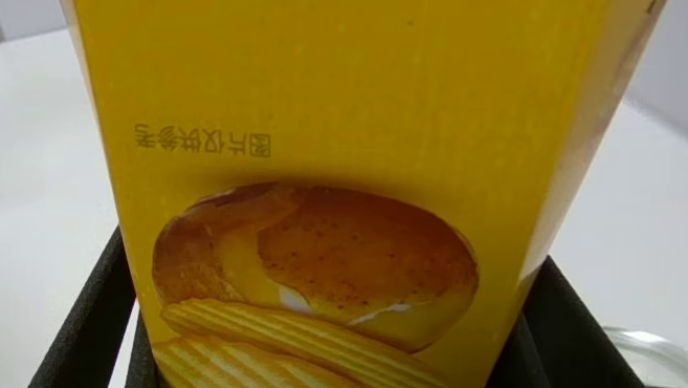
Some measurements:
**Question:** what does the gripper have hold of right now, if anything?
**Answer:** it looks like it's holding a yellow box with potatoes and ridged chips printed on it.

**Question:** Where along the depth axis is point <385, 136>, counting from the camera? Reply in plain English.
**Answer:** 7 cm.

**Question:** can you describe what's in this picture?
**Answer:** a yellow package printed with potatoes and ridged chips fills most of the view, with black gripper fingers on either side and a white surface behind it.

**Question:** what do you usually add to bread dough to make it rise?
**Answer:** yeast

